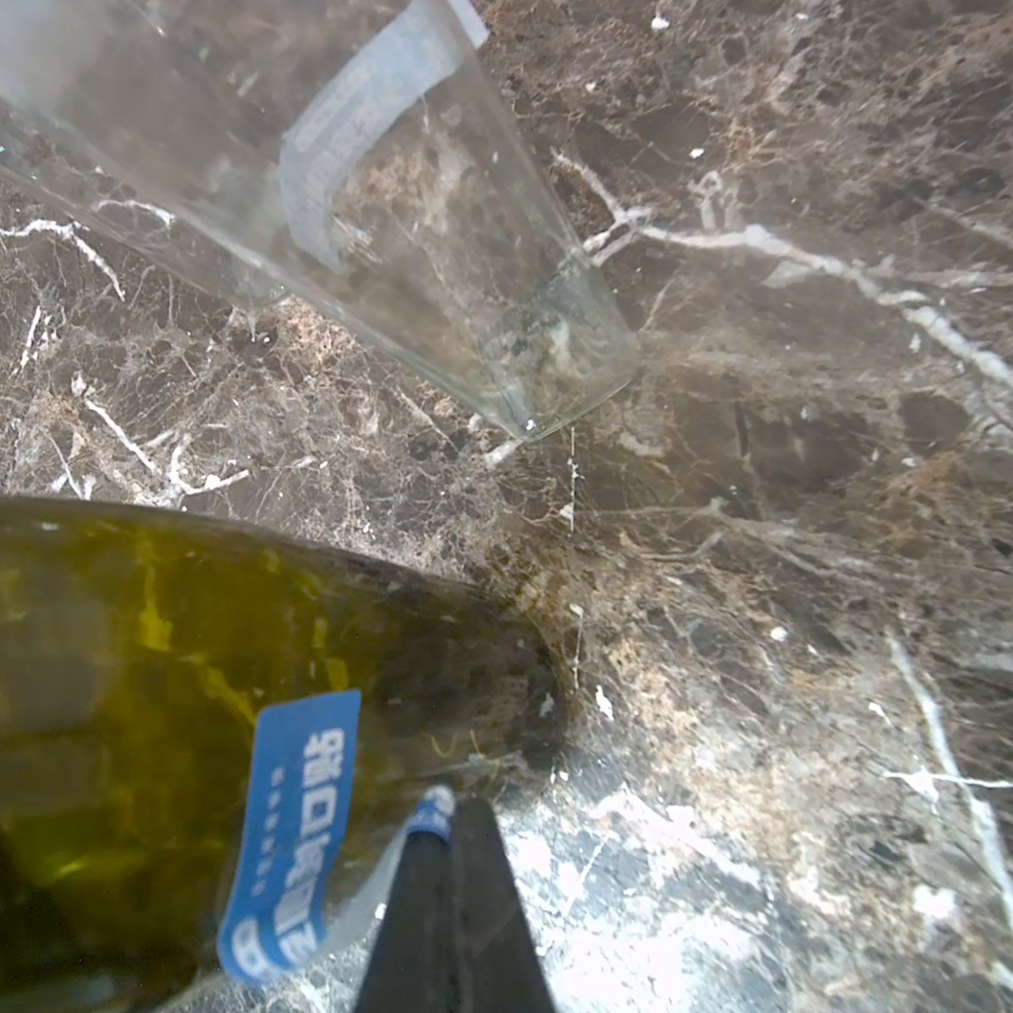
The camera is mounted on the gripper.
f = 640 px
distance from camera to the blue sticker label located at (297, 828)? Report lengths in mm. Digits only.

98

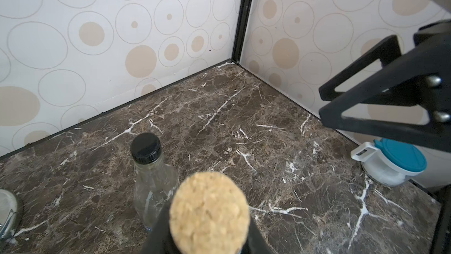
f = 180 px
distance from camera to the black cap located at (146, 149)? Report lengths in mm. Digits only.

176

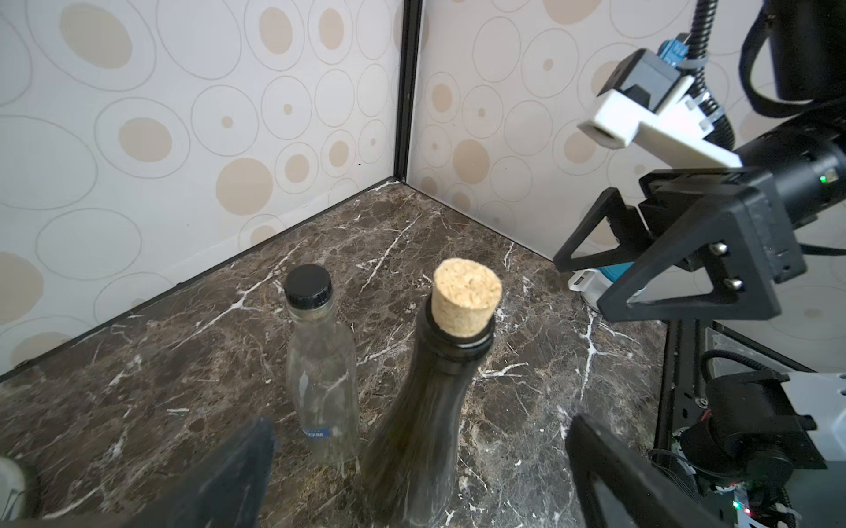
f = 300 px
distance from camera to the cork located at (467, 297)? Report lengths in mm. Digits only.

91

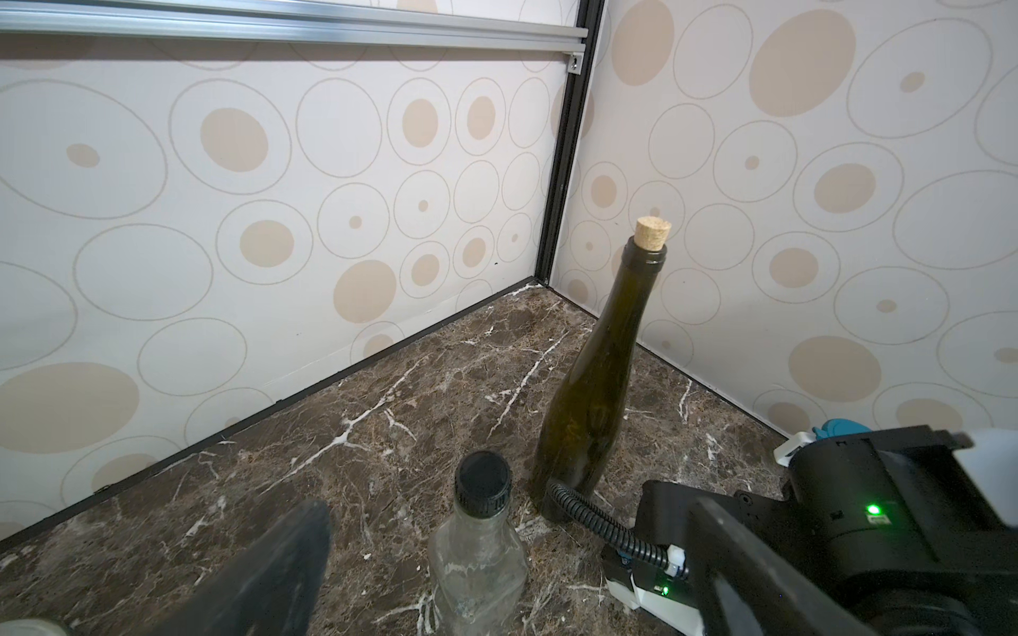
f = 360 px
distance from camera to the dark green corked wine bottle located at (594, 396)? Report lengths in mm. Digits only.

312

